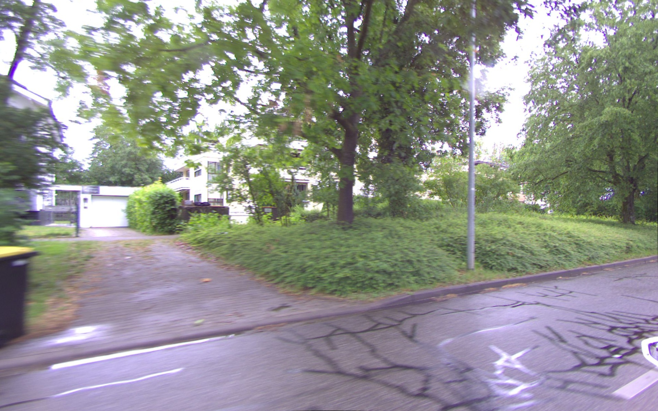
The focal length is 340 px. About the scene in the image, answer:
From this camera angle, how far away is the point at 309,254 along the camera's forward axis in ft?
23.6

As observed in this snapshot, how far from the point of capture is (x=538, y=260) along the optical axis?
9.24 metres

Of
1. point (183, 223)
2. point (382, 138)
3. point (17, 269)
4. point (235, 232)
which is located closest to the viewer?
point (17, 269)

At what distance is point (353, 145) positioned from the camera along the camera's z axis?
973cm

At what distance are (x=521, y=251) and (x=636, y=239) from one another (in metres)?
9.63

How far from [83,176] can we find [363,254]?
4975cm

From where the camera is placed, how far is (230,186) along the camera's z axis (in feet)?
46.8

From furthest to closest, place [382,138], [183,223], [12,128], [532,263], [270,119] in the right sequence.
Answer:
[382,138]
[183,223]
[532,263]
[12,128]
[270,119]

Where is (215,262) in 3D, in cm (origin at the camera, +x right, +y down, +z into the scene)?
(-313, 142, 913)

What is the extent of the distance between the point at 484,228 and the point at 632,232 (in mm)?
10085

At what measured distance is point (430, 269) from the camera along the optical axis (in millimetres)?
7185

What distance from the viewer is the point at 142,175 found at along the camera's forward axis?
44134 mm

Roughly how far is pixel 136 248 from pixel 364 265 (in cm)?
793

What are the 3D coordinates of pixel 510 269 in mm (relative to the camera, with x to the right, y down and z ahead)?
(4572, 1509, 8623)

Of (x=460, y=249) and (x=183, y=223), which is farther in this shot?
(x=183, y=223)

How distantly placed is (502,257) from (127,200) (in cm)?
2247

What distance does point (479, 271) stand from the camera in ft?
26.9

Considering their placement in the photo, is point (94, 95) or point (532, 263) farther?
point (532, 263)

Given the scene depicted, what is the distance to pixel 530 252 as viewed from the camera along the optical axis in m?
9.26

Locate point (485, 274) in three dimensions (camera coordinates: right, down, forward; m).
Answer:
(3.59, 1.49, 7.86)

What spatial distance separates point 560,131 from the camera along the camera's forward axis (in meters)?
22.3

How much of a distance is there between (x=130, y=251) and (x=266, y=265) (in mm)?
5175

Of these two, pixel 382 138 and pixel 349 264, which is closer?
pixel 349 264
